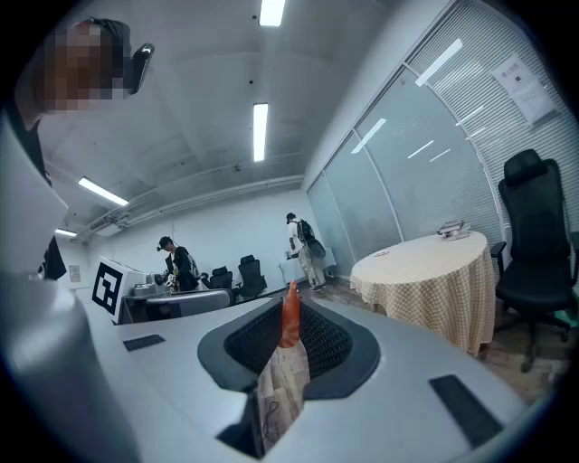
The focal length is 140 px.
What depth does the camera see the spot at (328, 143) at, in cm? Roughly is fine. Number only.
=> 219
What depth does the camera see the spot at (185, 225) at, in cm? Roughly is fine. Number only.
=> 313
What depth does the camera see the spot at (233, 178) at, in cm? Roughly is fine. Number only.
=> 342
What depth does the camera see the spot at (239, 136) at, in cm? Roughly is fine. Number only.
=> 260
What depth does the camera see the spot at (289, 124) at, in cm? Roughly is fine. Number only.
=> 257
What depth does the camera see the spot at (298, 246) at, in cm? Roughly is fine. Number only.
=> 288
